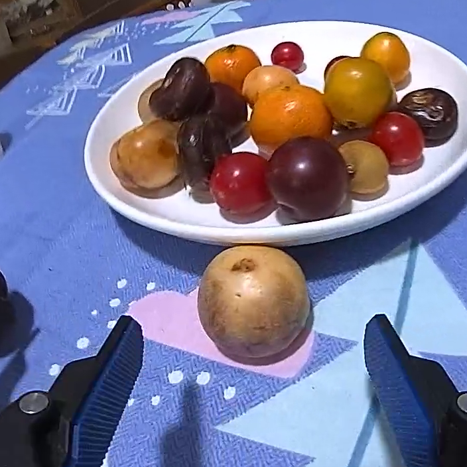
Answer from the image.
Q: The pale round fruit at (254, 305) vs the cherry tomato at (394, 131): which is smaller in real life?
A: cherry tomato
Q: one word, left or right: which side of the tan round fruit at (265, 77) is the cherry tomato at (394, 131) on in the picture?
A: right
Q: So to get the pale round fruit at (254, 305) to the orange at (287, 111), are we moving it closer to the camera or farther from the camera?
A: farther
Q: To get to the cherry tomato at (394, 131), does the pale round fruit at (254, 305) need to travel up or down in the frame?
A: up
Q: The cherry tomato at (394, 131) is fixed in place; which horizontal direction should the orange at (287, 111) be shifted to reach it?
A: right
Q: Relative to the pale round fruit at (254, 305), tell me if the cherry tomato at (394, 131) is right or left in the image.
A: right
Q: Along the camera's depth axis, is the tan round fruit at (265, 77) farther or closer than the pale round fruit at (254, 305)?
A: farther
